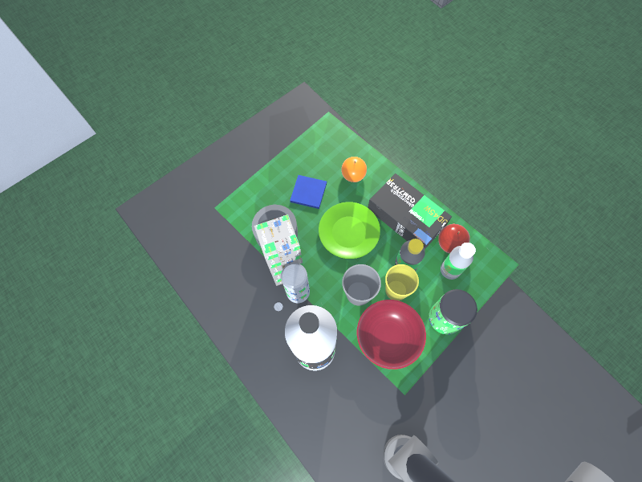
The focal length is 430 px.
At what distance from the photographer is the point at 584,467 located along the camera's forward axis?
23.96 inches

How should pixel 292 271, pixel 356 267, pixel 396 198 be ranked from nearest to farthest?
1. pixel 292 271
2. pixel 356 267
3. pixel 396 198

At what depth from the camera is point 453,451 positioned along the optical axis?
2.846ft

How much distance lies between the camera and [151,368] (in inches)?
69.22

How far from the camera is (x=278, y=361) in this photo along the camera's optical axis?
93.6 cm

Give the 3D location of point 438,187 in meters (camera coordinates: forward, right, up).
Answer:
(2.036, 0.551, 0.250)

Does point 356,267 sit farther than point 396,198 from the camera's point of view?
No

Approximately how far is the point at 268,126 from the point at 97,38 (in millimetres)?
1853

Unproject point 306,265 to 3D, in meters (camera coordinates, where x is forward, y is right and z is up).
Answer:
(1.014, -0.033, -0.057)

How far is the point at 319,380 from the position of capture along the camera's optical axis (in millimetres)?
921

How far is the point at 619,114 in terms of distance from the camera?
85.40 inches

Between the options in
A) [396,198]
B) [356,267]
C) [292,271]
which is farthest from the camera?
[396,198]

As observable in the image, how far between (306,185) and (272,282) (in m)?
0.26

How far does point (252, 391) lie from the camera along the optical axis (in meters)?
0.92

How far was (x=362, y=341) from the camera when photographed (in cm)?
92.6

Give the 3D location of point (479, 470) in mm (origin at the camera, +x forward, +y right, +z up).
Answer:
(854, 312, -450)

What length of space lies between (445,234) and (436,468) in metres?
0.49

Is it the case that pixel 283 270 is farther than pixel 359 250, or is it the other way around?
pixel 359 250

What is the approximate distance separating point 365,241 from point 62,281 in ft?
5.00

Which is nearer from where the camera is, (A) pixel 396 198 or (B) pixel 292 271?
(B) pixel 292 271

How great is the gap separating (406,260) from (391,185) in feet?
0.66

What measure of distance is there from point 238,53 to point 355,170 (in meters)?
1.65

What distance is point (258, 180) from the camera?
3.606 ft
